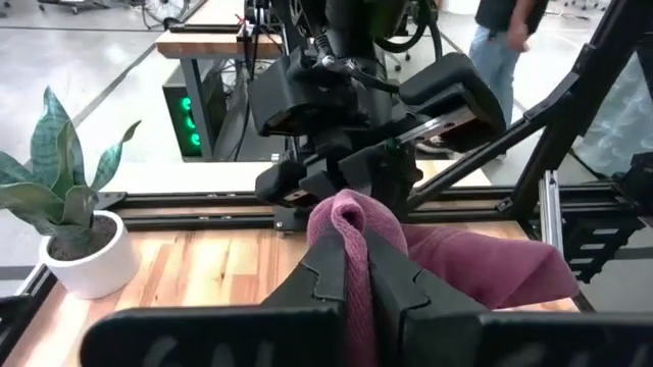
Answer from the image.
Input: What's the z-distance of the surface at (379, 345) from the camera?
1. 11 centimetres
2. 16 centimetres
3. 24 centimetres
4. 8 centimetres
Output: 4
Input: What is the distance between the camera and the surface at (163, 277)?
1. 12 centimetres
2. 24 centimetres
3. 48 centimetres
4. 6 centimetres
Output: 3
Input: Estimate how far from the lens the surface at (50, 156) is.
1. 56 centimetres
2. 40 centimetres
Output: 2
